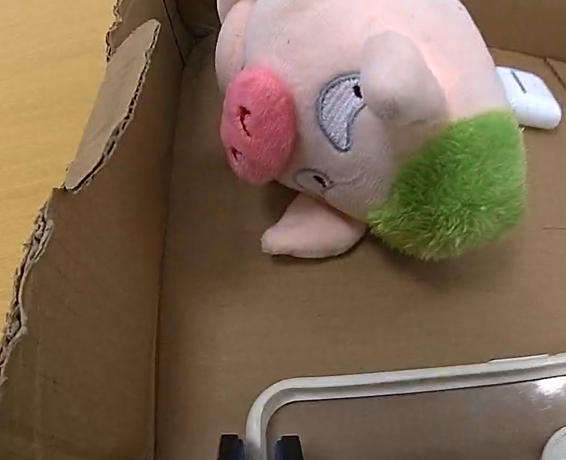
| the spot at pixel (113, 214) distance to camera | 13 centimetres |
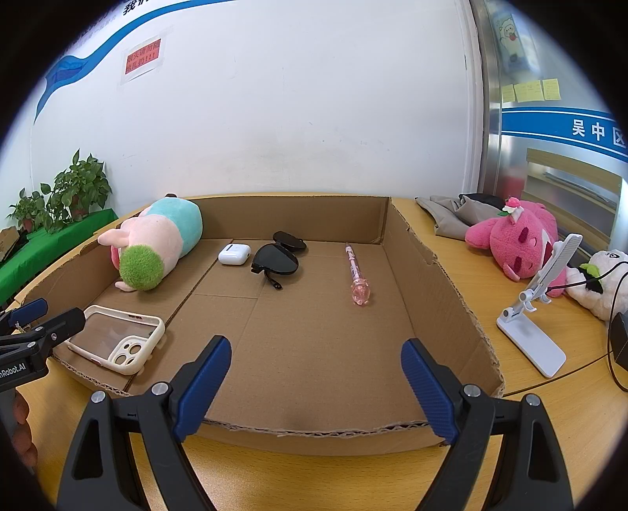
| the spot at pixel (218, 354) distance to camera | 9 centimetres |
